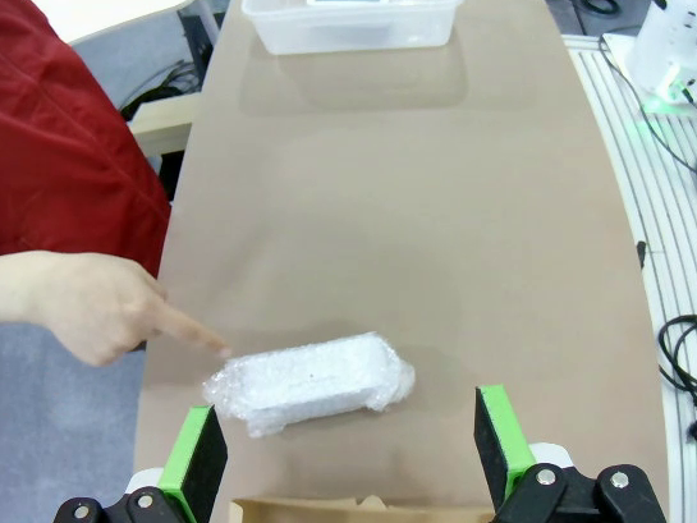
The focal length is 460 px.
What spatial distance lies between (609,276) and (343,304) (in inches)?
12.46

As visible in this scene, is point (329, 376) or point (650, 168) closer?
point (329, 376)

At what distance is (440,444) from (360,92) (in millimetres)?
484

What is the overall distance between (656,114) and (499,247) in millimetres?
559

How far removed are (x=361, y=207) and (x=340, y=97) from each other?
0.632 ft

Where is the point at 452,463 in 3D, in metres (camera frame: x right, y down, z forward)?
(0.104, 0.202, 0.428)

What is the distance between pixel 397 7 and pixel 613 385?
1.825 feet

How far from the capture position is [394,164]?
23.08 inches

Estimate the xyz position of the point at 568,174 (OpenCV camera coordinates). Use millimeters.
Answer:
(287, -115, 554)

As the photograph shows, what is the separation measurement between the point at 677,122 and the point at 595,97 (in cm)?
18.5

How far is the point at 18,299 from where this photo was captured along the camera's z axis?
12.39 inches

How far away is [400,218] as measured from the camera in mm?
552

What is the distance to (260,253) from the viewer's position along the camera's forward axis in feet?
1.809

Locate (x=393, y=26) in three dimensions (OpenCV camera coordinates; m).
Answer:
(0.066, -0.347, 0.624)

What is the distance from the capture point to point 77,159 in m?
0.533

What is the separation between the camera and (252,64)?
2.308ft

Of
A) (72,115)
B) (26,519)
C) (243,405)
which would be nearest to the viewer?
(243,405)

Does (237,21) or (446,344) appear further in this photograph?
(237,21)

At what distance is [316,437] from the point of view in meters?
0.454

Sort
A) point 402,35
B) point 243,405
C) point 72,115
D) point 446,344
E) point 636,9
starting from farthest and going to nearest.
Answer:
1. point 636,9
2. point 402,35
3. point 72,115
4. point 446,344
5. point 243,405

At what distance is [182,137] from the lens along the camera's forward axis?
63.28 inches

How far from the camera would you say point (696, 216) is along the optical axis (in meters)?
0.654

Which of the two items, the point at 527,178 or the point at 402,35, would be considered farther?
the point at 402,35
